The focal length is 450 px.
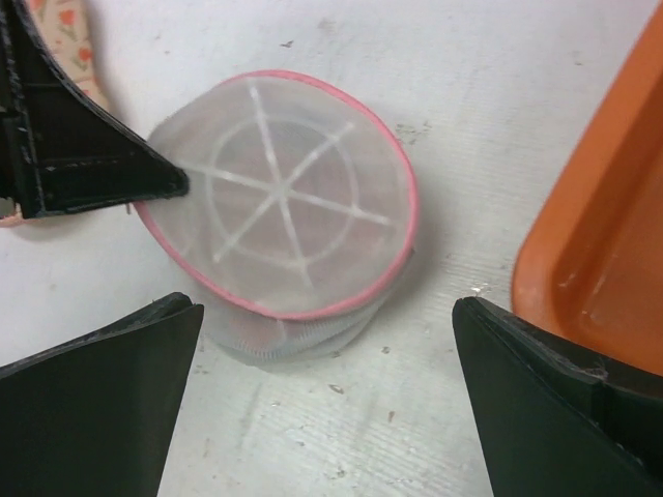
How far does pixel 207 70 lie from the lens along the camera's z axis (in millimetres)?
434

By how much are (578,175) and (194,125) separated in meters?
0.20

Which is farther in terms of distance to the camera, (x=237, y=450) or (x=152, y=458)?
(x=237, y=450)

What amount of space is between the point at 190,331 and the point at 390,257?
0.13m

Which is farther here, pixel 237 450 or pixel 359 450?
pixel 237 450

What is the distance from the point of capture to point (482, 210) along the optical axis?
309 millimetres

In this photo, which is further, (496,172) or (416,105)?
(416,105)

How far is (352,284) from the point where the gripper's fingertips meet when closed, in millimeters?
96

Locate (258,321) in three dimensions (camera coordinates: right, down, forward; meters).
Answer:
(-0.043, 0.043, 0.264)

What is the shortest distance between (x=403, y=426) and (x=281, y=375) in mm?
96

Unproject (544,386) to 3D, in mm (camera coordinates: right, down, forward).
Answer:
(42, 27, 87)

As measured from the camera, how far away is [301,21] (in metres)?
0.41

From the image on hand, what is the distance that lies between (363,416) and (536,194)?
19.0 centimetres

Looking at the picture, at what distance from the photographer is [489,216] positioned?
306 mm

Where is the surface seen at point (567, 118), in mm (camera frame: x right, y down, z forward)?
(161, -89, 303)

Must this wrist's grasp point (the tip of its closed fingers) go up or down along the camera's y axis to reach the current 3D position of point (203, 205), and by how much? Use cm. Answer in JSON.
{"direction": "up", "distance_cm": 4.3}

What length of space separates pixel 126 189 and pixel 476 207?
22.2 centimetres

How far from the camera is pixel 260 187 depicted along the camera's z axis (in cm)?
25.6

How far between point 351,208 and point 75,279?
1.050 feet

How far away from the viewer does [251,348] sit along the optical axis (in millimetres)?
270

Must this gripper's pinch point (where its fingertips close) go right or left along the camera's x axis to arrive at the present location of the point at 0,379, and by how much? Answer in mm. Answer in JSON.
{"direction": "left", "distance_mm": 53}

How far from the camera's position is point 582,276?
26.4 centimetres

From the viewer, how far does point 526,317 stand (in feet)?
0.61

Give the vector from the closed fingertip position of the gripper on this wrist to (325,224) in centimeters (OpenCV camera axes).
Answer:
(-0.1, -3.1, 10.1)

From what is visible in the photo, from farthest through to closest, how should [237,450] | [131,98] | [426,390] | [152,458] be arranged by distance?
[131,98] > [237,450] > [426,390] > [152,458]

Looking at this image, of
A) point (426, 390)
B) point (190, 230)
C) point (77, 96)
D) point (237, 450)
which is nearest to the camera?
point (77, 96)

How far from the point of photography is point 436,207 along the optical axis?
321 millimetres
